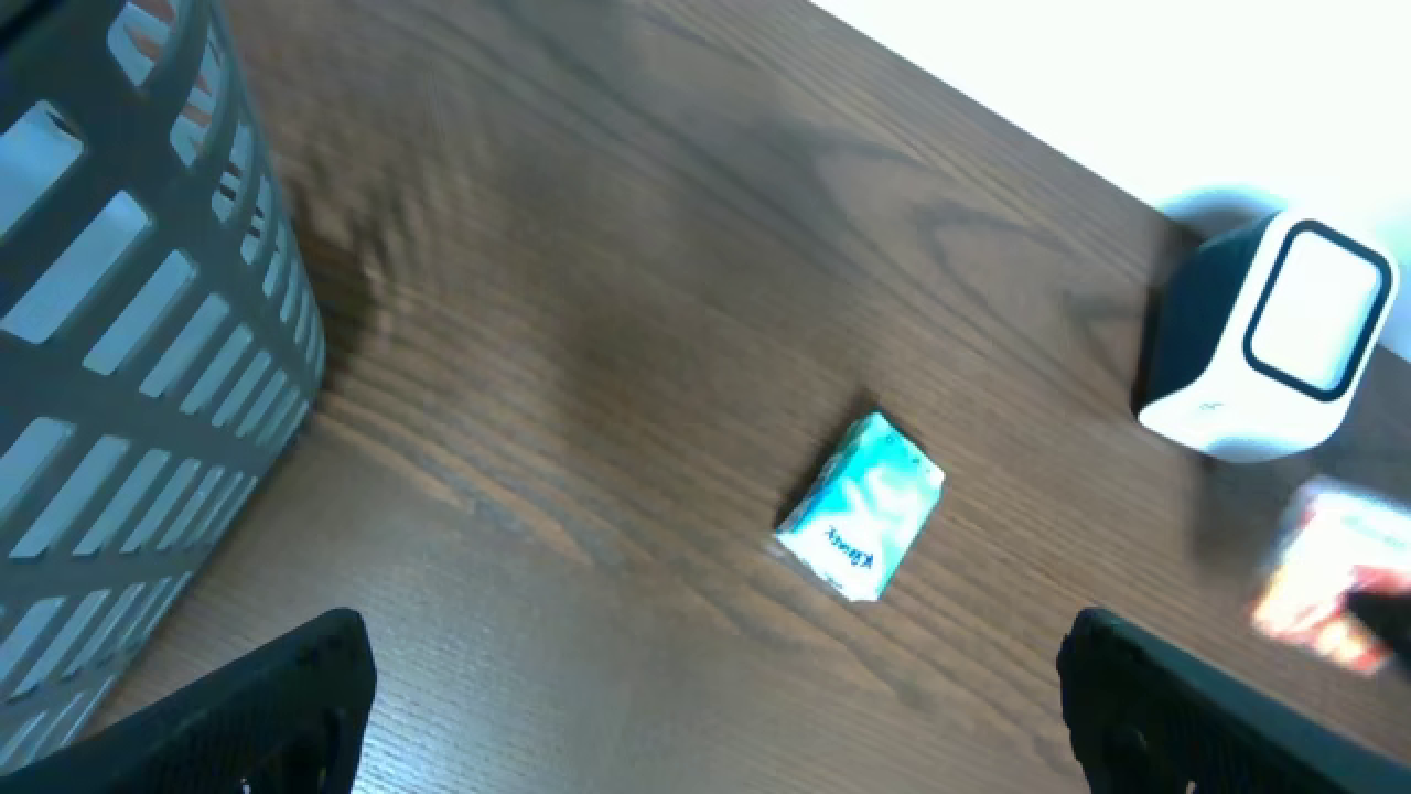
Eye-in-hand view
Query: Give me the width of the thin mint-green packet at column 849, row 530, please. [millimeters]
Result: about 51 mm
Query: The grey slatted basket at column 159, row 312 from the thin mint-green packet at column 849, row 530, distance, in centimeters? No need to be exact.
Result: about 26 cm
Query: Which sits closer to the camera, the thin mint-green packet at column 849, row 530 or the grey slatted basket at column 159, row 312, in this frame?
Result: the grey slatted basket
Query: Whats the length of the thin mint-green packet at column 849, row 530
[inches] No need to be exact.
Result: about 3 in
